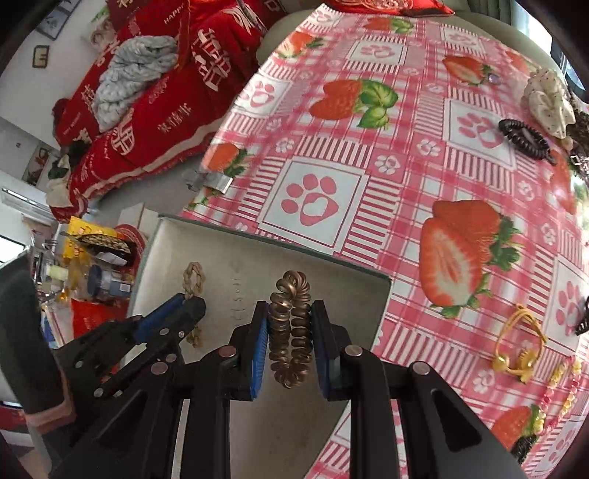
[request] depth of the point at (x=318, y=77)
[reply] The camera is 209 mm from the point at (x=318, y=77).
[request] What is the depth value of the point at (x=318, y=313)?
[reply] Roughly 105 mm from the viewpoint.
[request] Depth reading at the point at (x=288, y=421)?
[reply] 131 mm.
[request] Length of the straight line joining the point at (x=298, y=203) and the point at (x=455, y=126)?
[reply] 162 mm or so.
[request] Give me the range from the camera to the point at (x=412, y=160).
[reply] Looks like 147 mm.
